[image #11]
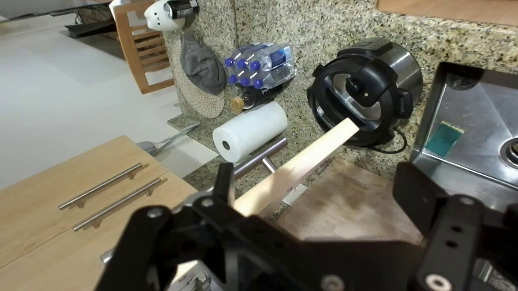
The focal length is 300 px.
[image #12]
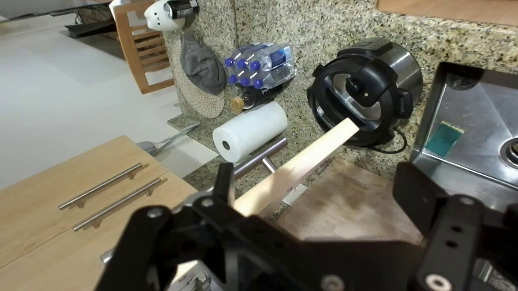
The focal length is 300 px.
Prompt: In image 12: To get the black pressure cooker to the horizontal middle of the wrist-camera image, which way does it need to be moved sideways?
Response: left

